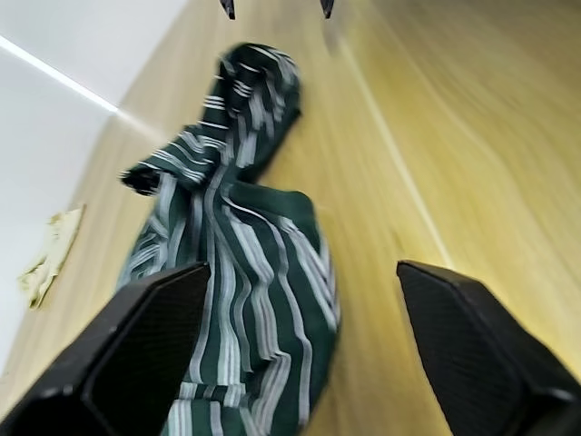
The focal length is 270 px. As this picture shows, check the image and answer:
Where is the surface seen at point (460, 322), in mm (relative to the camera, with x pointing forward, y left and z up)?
(64, -39, -20)

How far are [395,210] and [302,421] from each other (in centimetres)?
10.9

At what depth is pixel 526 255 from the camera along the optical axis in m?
0.10

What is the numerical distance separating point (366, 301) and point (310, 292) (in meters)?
0.03

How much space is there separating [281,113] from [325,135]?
49mm

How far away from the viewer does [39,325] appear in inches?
19.31

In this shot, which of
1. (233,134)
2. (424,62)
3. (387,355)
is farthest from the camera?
(233,134)

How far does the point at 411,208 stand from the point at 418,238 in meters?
0.02

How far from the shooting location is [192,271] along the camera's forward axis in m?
0.09

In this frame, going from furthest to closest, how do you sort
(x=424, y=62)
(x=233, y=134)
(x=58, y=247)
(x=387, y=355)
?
(x=58, y=247)
(x=233, y=134)
(x=424, y=62)
(x=387, y=355)

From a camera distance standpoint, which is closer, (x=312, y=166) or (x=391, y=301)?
(x=391, y=301)

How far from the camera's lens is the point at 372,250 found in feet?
0.46

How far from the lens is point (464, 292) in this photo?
0.212 ft

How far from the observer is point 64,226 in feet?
2.06

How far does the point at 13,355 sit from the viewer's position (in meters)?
0.54

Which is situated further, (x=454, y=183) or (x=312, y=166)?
(x=312, y=166)

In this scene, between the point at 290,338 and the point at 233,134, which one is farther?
the point at 233,134

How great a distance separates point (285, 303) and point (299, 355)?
2.6cm

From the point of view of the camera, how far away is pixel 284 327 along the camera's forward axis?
0.459 ft

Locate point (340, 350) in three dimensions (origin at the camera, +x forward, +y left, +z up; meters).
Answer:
(0.130, -0.022, -0.054)

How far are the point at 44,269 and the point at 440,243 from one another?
0.77m

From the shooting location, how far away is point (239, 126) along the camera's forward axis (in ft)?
0.82

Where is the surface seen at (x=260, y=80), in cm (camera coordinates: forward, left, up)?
(24.2, 2.9, 13.7)
